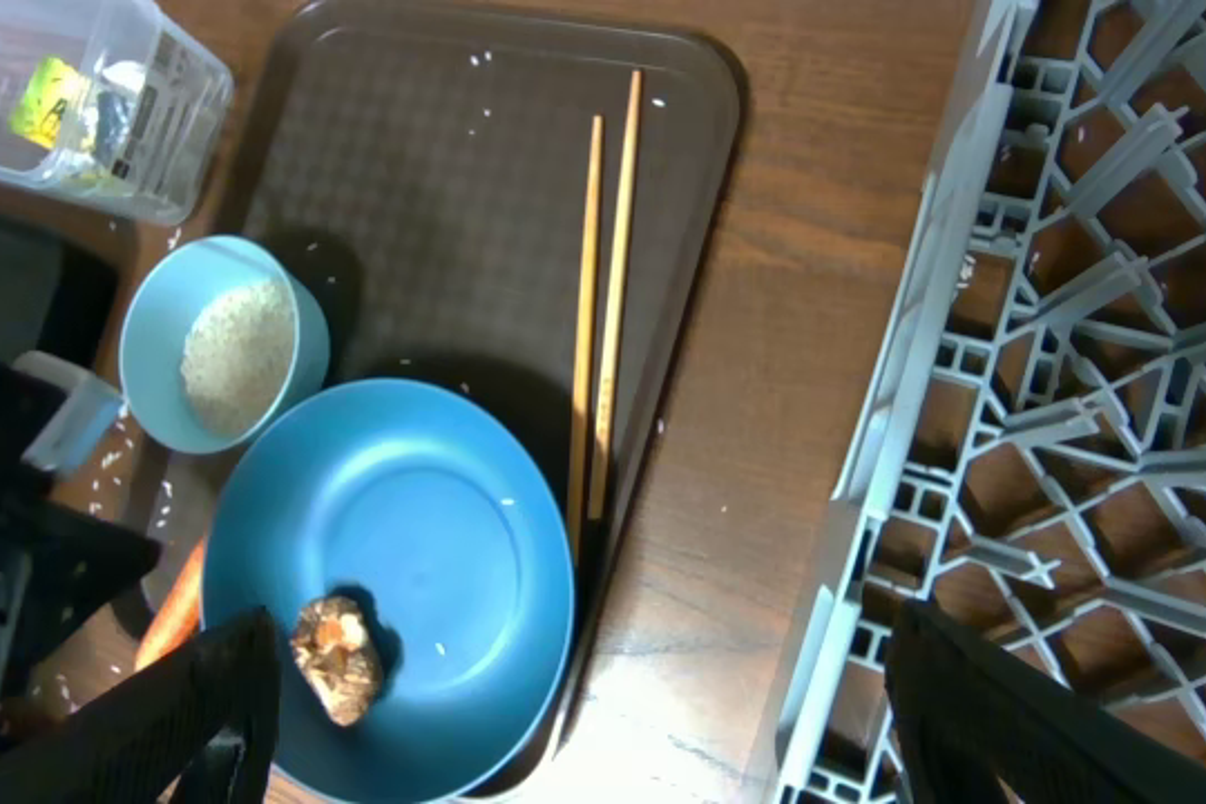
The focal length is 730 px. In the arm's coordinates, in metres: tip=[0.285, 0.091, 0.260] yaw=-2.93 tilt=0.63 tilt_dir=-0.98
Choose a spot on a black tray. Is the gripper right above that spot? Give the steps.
Black tray: at (409, 177)
Going straight down, the gripper lands at: (737, 552)
Offset right in the picture: about -0.182 m
Offset up in the picture: about 0.210 m
Picture right, in the arm's axes = (cos(yaw), sin(yaw)) = (cos(-2.93), sin(-2.93)) = (-0.978, -0.210)
Picture up, in the arm's axes = (-sin(yaw), cos(yaw)) = (0.210, -0.978)
Move = offset right * picture right + offset up * picture up = -0.182 * (-0.978, -0.210) + 0.210 * (0.210, -0.978) = (0.222, -0.167) m
New position = tip + move = (0.285, 0.091) + (0.222, -0.167) = (0.507, -0.076) m
Distance to move = sqrt(0.222^2 + (-0.167)^2) = 0.278 m
Lined up (within 0.02 m)? 0.278 >= 0.02, so no
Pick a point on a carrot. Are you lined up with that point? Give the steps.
Carrot: at (177, 621)
Going straight down, the gripper lands at: (737, 552)
Offset right in the picture: about -0.305 m
Offset up in the picture: about -0.045 m
Picture right, in the arm's axes = (cos(yaw), sin(yaw)) = (cos(-2.93), sin(-2.93)) = (-0.978, -0.210)
Picture up, in the arm's axes = (-sin(yaw), cos(yaw)) = (0.210, -0.978)
Move = offset right * picture right + offset up * picture up = -0.305 * (-0.978, -0.210) + (-0.045) * (0.210, -0.978) = (0.289, 0.108) m
New position = tip + move = (0.285, 0.091) + (0.289, 0.108) = (0.574, 0.199) m
Distance to move = sqrt(0.289^2 + 0.108^2) = 0.309 m
Lined up (within 0.02 m)? 0.309 >= 0.02, so no
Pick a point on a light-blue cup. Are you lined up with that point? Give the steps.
Light-blue cup: at (222, 264)
Going straight down, the gripper lands at: (737, 552)
Offset right in the picture: about -0.289 m
Offset up in the picture: about 0.159 m
Picture right, in the arm's axes = (cos(yaw), sin(yaw)) = (cos(-2.93), sin(-2.93)) = (-0.978, -0.210)
Picture up, in the arm's axes = (-sin(yaw), cos(yaw)) = (0.210, -0.978)
Move = offset right * picture right + offset up * picture up = -0.289 * (-0.978, -0.210) + 0.159 * (0.210, -0.978) = (0.316, -0.095) m
New position = tip + move = (0.285, 0.091) + (0.316, -0.095) = (0.601, -0.004) m
Distance to move = sqrt(0.316^2 + (-0.095)^2) = 0.330 m
Lined up (within 0.02 m)? 0.330 >= 0.02, so no
